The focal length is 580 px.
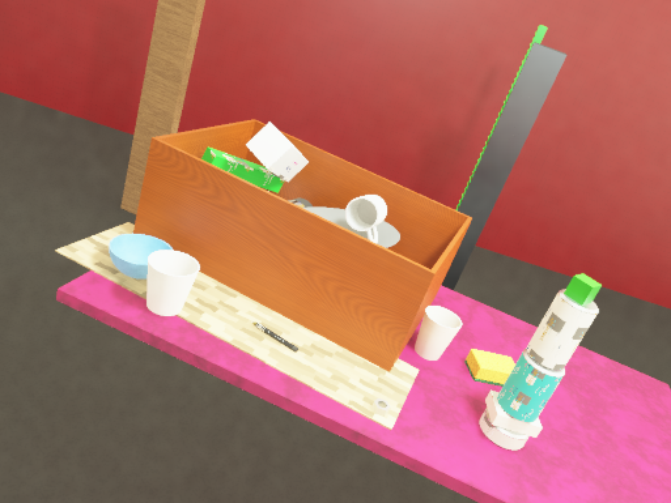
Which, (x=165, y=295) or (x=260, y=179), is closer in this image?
(x=165, y=295)

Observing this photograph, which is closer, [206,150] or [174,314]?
[174,314]

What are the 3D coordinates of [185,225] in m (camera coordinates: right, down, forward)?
(-0.299, -0.052, 1.157)

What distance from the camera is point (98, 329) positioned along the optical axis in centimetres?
222.1

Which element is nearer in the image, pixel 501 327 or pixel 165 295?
pixel 165 295

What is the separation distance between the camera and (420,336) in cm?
116.3

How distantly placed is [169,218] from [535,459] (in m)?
0.820

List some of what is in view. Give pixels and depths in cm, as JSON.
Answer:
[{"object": "bowl", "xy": [134, 252], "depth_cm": 113.1}, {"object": "mug", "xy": [366, 214], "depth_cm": 124.7}, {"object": "sponge", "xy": [489, 367], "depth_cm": 114.5}, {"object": "can", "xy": [560, 332], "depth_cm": 90.3}]

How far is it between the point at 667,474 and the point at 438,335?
50.0 cm

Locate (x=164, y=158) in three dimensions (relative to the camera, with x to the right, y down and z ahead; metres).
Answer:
(-0.331, -0.180, 1.129)

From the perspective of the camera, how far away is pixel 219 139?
1342mm

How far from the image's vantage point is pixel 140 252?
1137mm

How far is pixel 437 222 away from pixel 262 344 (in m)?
0.553

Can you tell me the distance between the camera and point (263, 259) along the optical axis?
3.645ft

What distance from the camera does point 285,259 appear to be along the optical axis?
43.01 inches

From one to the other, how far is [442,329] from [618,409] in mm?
456

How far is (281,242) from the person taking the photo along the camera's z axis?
108.5 cm

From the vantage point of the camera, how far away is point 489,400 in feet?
3.352
